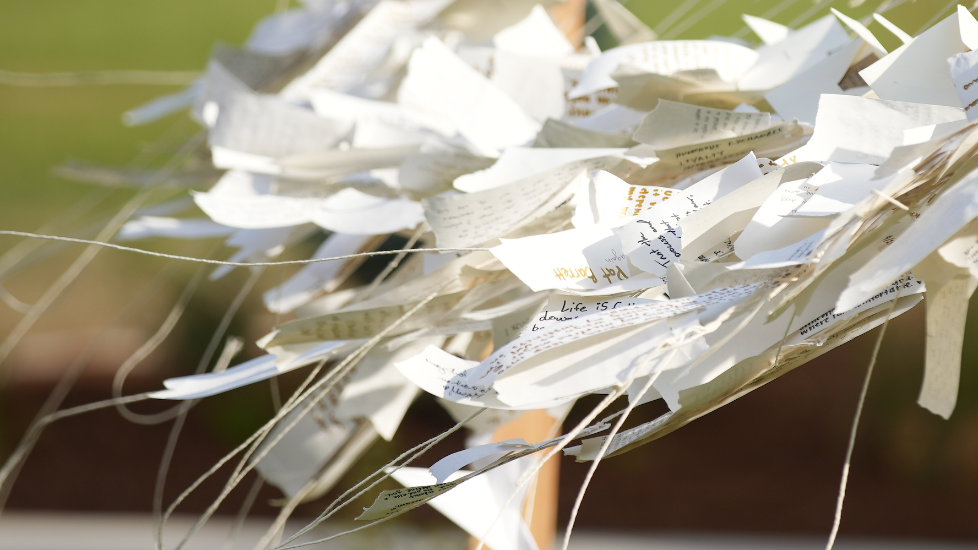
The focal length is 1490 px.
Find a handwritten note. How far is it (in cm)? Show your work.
Pixel: (501, 204)
Edges: (434, 230), (618, 161)
Size in pixels = √((618 - 434)² + (230 - 161)²) = 197 px
Real size ≈ 13.5 cm
Distance = focal length × real size / size in pixels = 1490 × 13.5 / 197 = 102.1 cm
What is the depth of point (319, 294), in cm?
125.3
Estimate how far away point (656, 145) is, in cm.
103.8
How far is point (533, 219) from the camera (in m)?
1.023
